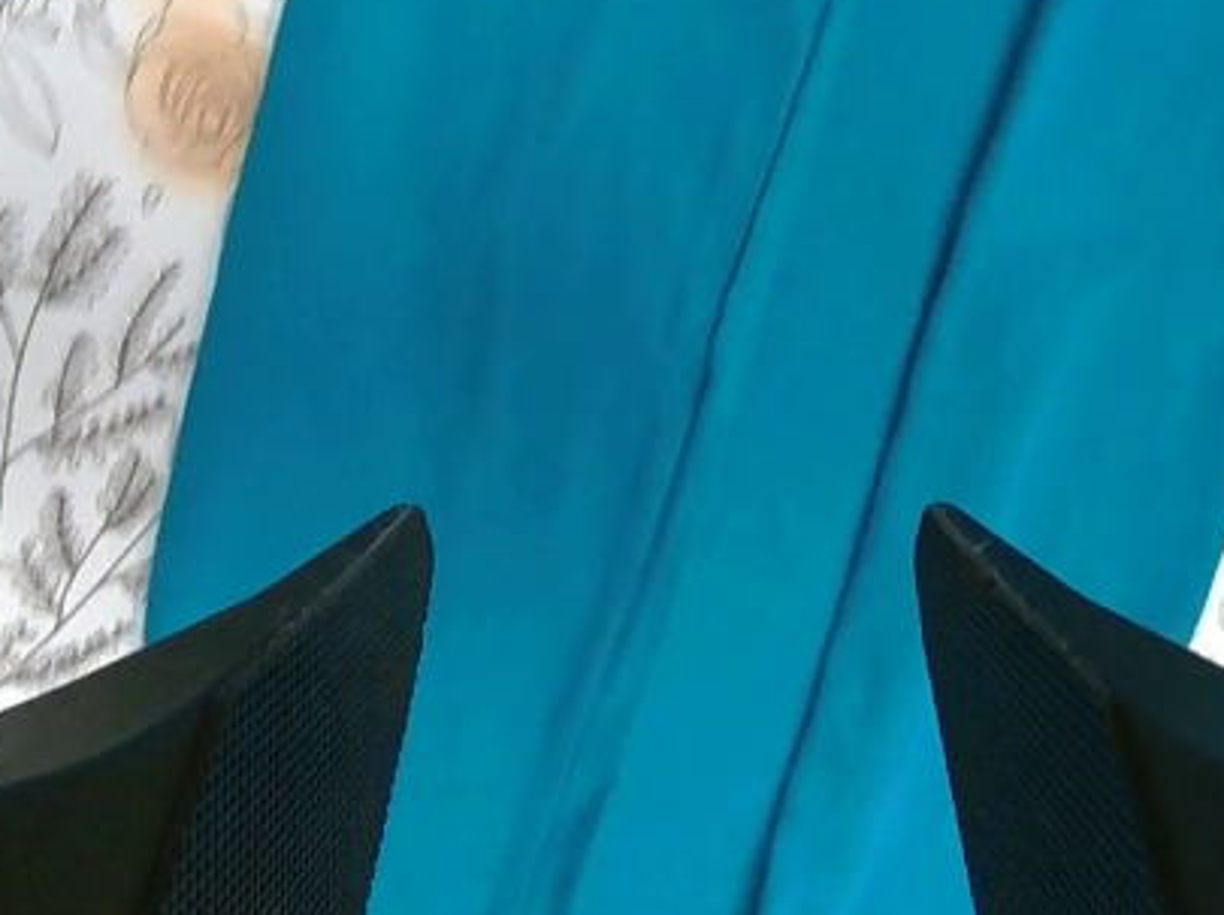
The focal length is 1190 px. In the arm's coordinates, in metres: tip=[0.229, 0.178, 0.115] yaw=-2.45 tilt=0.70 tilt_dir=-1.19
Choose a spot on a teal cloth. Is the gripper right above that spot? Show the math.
Teal cloth: at (838, 64)
Where the gripper would land: (556, 370)
Gap right in the image ≈ 0.059 m
Gap up in the image ≈ 0.062 m
Image right, in the arm's axes = (cos(yaw), sin(yaw)) = (cos(-2.45), sin(-2.45)) = (-0.770, -0.638)
Image up, in the arm's axes = (-sin(yaw), cos(yaw)) = (0.638, -0.770)
Move = gap right × image right + gap up × image up = 0.059 × (-0.770, -0.638) + 0.062 × (0.638, -0.770) = (-0.006, -0.085) m
Goal = tip + move = (0.229, 0.178) + (-0.006, -0.085) = (0.223, 0.093) m
Distance to move = √((-0.006)² + (-0.085)²) = 0.085 m
Lined up (within 0.02 m)? 0.085 ≥ 0.02, so no
